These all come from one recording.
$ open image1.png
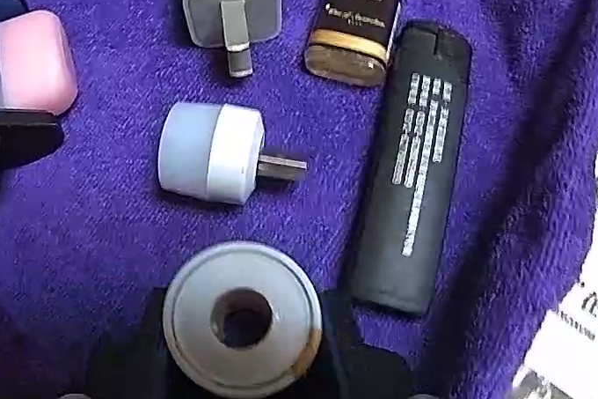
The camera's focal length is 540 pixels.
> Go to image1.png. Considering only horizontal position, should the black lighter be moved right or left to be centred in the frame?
left
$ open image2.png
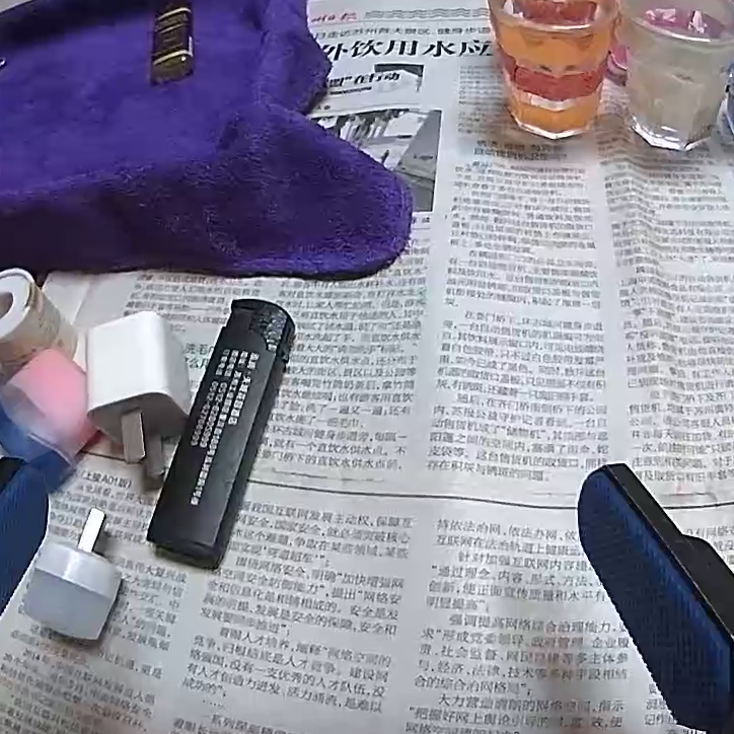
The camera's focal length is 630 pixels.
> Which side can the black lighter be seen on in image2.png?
left
